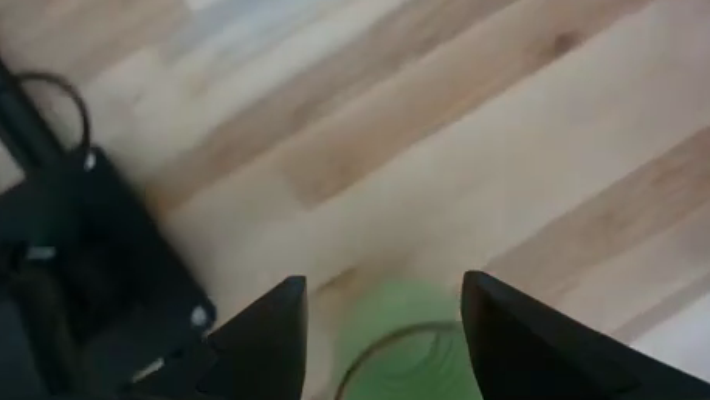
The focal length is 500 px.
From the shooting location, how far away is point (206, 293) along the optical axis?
31.4cm

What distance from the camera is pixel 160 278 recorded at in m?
0.286

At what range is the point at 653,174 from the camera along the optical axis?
34.1cm

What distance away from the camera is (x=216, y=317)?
31.9 centimetres

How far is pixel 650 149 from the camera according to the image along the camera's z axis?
0.337m

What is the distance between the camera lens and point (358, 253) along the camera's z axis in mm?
324

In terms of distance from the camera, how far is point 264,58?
294mm

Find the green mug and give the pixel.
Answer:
(417, 396)

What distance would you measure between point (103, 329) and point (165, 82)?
0.482 feet

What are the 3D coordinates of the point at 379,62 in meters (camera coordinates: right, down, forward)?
(0.014, -0.082, 0.304)

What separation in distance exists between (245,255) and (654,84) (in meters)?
0.284

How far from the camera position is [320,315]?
328mm

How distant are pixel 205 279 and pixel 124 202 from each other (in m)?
0.070

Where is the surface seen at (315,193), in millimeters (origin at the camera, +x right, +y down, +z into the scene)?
(-25, -4, 313)

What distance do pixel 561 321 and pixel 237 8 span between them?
263mm

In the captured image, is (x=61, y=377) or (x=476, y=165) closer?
(x=61, y=377)

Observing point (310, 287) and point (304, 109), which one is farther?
point (310, 287)

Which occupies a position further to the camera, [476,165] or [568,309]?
[568,309]
